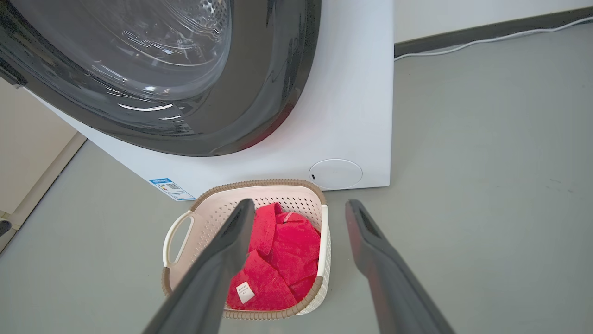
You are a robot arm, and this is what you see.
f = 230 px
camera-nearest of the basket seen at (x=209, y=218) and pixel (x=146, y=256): basket seen at (x=209, y=218)
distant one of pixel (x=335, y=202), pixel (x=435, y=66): pixel (x=435, y=66)
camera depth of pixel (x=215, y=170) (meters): 0.52
